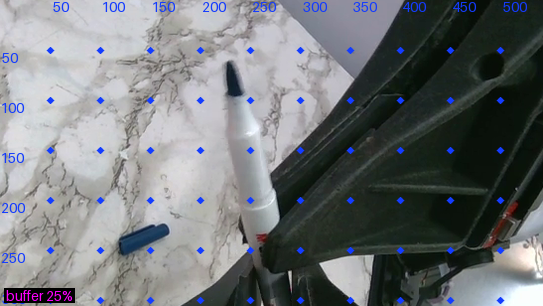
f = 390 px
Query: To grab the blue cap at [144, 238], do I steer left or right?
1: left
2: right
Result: 1
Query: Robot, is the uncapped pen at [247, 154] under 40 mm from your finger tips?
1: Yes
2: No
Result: 2
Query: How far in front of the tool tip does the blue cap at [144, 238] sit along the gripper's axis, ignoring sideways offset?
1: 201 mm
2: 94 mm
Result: 2
